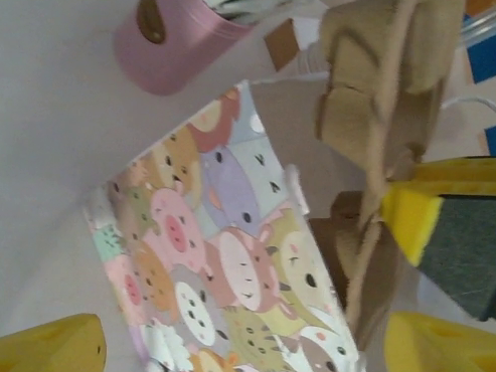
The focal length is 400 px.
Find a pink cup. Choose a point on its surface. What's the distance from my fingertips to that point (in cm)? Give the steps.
Where the fingertips would meet: pixel (244, 332), depth ~ 9.4 cm
Pink cup: pixel (171, 37), depth ~ 39.7 cm
Ahead = object depth - fingertip depth = 39.7 - 9.4 = 30.3 cm
Right of the fingertips ~ -6.8 cm
Down from the fingertips ~ -18.3 cm
Straight-line distance = sqrt(ahead**2 + right**2 + down**2) = sqrt(30.3**2 + (-6.8)**2 + (-18.3)**2) = 36.0 cm
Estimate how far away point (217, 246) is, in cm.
23.8
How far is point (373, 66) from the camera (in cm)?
16.5
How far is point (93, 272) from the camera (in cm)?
38.3
